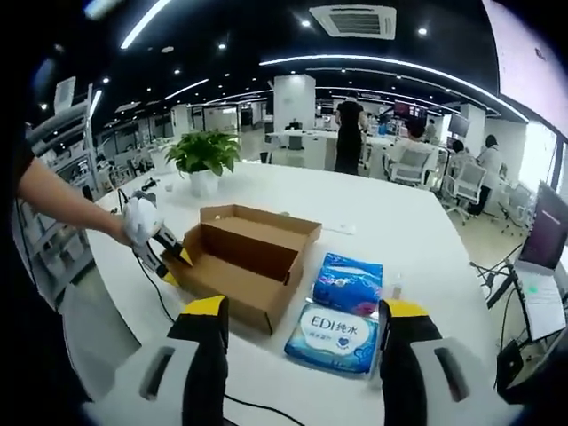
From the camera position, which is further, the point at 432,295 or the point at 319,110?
the point at 319,110

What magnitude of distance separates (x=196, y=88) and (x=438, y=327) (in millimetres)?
7278

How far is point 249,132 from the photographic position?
558.2cm

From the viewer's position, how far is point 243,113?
5544mm

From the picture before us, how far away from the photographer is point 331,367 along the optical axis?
226 millimetres

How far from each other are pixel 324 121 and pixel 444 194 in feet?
13.476

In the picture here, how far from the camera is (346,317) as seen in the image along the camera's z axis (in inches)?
10.61

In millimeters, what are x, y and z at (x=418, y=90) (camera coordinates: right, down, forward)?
(3939, -4174, 4146)

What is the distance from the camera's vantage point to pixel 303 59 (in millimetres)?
3064

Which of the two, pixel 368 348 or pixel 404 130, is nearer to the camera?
pixel 368 348

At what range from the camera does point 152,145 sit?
14.108 feet

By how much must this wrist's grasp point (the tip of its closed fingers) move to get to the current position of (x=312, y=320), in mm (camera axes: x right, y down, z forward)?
(11, 112, 140)

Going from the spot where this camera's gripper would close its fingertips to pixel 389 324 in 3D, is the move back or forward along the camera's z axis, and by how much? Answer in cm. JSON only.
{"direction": "back", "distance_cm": 5.5}

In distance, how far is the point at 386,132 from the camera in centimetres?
474.1

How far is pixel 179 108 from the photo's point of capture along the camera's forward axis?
5.018 meters

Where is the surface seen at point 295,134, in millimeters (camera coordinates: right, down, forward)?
(-73, -1585, 3368)

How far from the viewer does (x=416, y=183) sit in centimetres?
218.4

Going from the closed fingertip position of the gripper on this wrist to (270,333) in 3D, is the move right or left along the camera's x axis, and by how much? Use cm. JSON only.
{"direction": "left", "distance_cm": 6.3}

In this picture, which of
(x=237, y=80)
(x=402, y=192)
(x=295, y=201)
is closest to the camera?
(x=295, y=201)

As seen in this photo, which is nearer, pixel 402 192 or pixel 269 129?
pixel 402 192

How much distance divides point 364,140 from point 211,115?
18.441 ft

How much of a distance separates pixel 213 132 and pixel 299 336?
0.856 m

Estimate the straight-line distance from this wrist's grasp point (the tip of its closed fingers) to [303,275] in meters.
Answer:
0.312

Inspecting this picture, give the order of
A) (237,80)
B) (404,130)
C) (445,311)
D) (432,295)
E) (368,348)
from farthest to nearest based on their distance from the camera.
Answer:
(237,80)
(404,130)
(432,295)
(445,311)
(368,348)

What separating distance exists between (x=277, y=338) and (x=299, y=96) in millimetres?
5942

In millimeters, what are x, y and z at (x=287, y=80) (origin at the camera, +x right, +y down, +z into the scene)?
(-359, -4144, 4579)

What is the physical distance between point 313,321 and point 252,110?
6653 mm
